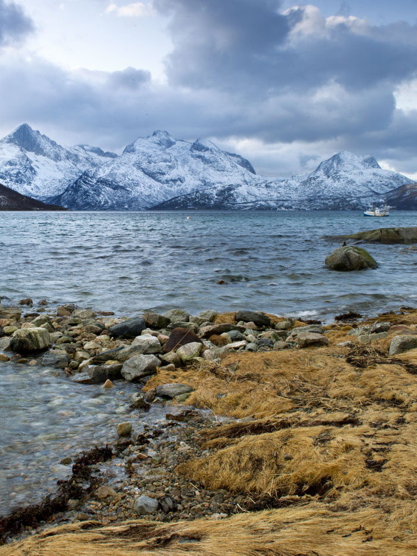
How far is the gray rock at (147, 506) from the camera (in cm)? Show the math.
Edges: (133, 504), (158, 504)
Real span ≈ 23.5 cm
Apparent span = 158 − 133 = 25 px
Focal length ≈ 430 px
Distance = focal length × real span ÷ apparent span = 430 × 23.5 ÷ 25 = 404.2 cm
